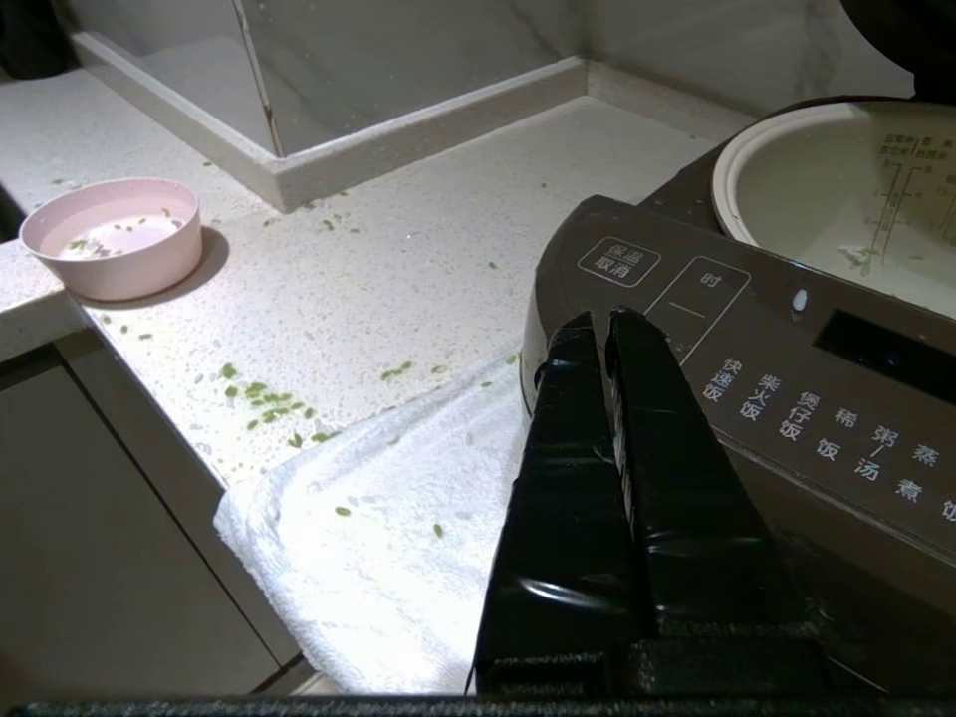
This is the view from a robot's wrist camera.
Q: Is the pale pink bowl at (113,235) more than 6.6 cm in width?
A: yes
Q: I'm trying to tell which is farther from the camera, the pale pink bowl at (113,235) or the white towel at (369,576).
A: the pale pink bowl
